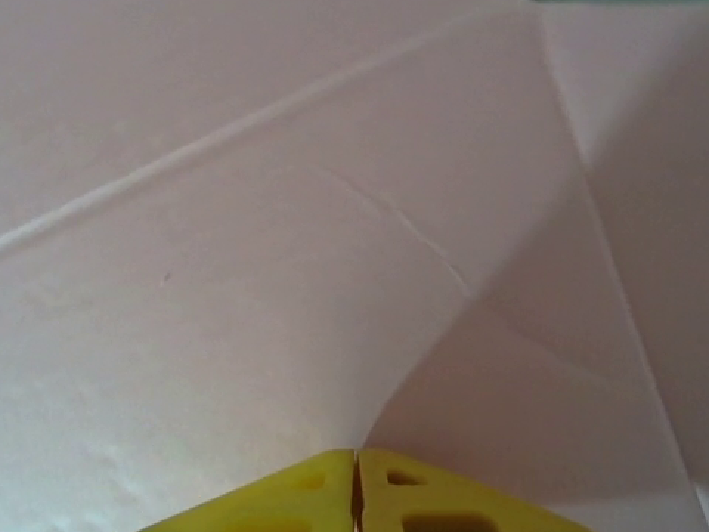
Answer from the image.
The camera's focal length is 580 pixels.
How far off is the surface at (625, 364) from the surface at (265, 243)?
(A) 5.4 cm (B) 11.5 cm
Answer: A
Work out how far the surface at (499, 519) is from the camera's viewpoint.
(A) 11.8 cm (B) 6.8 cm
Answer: B
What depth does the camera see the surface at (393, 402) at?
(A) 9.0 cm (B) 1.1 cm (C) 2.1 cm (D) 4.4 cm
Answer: A
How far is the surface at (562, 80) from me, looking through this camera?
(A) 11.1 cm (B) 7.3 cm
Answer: B
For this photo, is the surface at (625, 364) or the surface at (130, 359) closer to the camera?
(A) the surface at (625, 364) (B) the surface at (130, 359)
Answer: A
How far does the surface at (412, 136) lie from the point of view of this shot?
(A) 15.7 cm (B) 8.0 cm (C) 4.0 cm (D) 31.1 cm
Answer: B
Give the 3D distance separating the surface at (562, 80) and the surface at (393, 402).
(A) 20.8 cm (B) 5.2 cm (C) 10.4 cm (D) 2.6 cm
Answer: B
